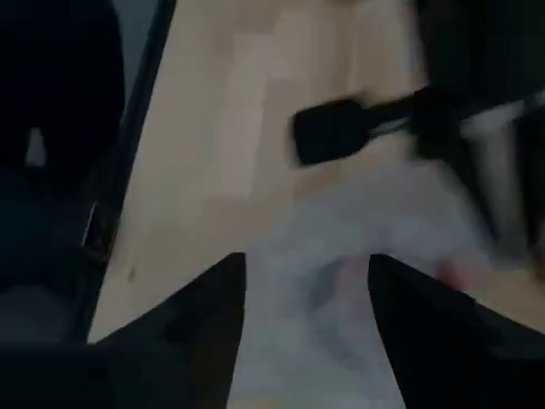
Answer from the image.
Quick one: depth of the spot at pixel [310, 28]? 42.4 cm
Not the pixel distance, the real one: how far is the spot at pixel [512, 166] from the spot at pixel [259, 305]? 22.8 cm
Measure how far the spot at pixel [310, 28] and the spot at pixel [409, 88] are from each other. 13.2 cm
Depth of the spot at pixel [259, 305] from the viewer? 32.9 cm
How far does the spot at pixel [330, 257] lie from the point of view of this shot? 34.6 cm
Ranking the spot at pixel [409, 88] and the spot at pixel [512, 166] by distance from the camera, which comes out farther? the spot at pixel [409, 88]
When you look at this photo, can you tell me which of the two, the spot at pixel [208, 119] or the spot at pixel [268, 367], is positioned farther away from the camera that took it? the spot at pixel [208, 119]
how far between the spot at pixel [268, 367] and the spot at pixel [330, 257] 11.2 cm
